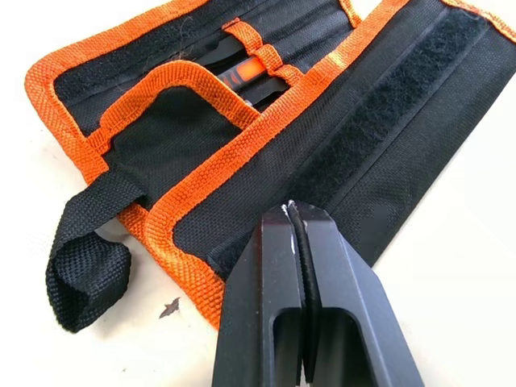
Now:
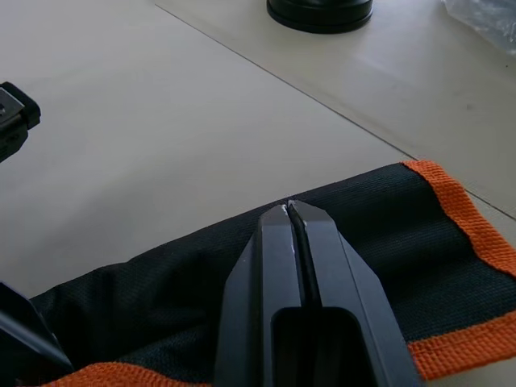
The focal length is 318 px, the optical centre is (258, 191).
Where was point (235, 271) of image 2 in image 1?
on the gripper
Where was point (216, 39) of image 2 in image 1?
out of view
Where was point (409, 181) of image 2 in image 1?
moved
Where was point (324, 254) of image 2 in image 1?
on the gripper
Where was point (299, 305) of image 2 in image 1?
on the gripper
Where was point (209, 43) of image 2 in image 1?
out of view
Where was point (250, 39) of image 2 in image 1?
out of view
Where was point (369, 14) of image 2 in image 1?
out of view
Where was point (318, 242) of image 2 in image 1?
on the gripper
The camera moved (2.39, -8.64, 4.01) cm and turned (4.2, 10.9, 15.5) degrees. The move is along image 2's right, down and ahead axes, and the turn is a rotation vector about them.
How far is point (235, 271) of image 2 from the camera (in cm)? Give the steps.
In image 1: it moves with the camera, so can't triangulate
Depth by eye ≈ 6.6 cm
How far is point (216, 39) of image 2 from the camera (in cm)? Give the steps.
In image 1: out of view, so can't triangulate
Depth by eye ≈ 24.6 cm
